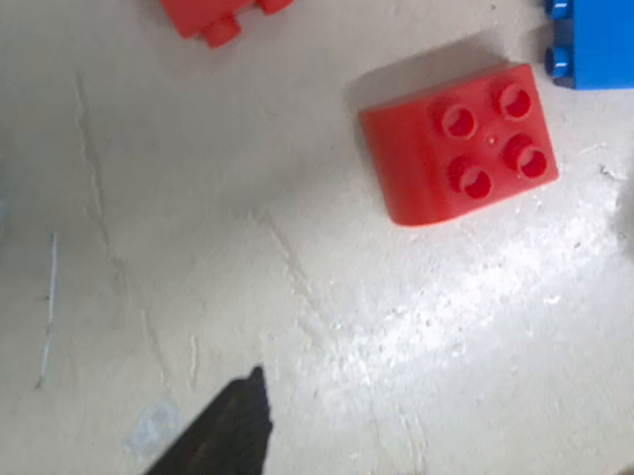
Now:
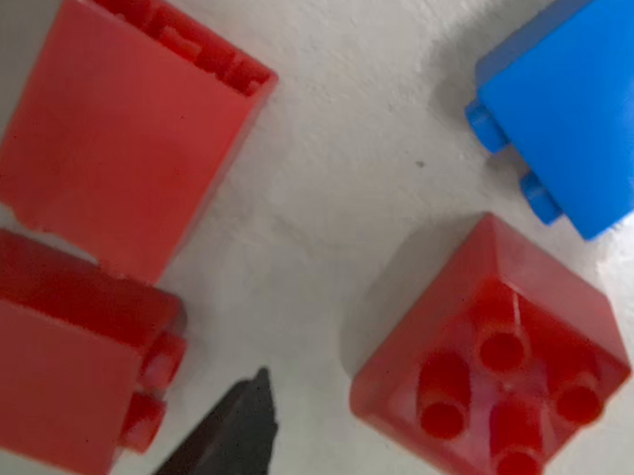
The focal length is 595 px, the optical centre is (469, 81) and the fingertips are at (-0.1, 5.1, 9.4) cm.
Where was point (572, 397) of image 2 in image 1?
[526, 164]
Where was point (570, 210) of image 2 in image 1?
[578, 66]
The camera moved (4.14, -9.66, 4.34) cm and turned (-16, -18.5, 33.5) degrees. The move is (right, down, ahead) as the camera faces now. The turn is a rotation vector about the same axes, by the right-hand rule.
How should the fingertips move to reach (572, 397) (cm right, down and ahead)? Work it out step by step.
Same point in image 1: (526, 164)
Lens distortion: small
With the camera's turn undone = (526, 164) rotated by (16, 18.5, -33.5) degrees = (716, -105)
Disparity in y = -105 - 397 = -502 px
Pixels from centre = -105 - 81 = -186 px
Depth = (focal length * move down - pixels from centre * move ahead) / disparity = (595 * (-9.66) - (-186) * 4.34) / (-502) = (-5747.7 - (-807.24)) / (-502) = -4940.46 / (-502) = 9.8 cm
Right of the camera: about 1.7 cm
Down from the camera: about 4.9 cm
From the fingertips = (right, down, depth) - fingertips = (1.7, 4.9, 9.8) - (-0.1, 5.1, 9.4) = (1.8, -0.2, 0.4) cm
Between the fingers? yes
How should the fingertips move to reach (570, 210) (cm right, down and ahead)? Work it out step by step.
Same point in image 1: (578, 66)
Lens distortion: small
With the camera's turn undone = (578, 66) rotated by (16, 18.5, -33.5) degrees = (715, -242)
Disparity in y = -242 - 210 = -452 px
Pixels from centre = -242 - 81 = -323 px
Depth = (focal length * move down - pixels from centre * move ahead) / disparity = (595 * (-9.66) - (-323) * 4.34) / (-452) = (-5747.7 - (-1401.82)) / (-452) = -4345.88 / (-452) = 9.6 cm
Right of the camera = (x - centre x) * depth / focal length = (570 - 469) * 9.6 / 595 = 1.6 cm
Down from the camera = (y - centre y) * depth / focal length = (210 - 81) * 9.6 / 595 = 2.1 cm
From the fingertips = (right, down, depth) - fingertips = (1.6, 2.1, 9.6) - (-0.1, 5.1, 9.4) = (1.7, -3.0, 0.2) cm
Between the fingers? no
